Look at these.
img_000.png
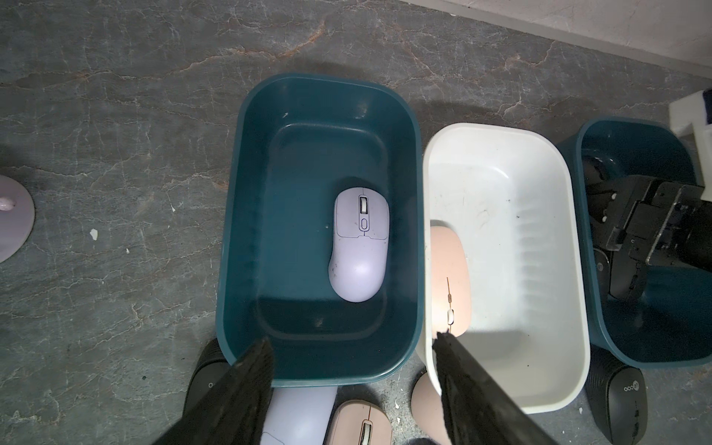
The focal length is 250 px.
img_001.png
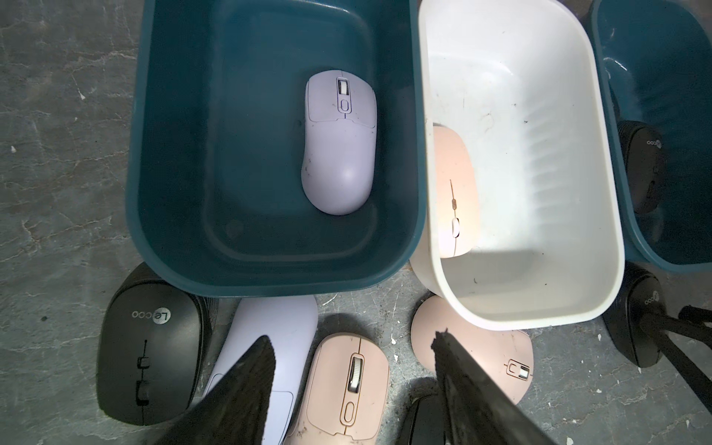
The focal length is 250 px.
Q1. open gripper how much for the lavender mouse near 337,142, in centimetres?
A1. Around 5.3 cm, I'd say.

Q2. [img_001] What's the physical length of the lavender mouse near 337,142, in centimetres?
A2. Best guess, 10.9 cm.

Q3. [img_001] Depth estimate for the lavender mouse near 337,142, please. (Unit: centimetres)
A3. It's about 18.1 cm away.

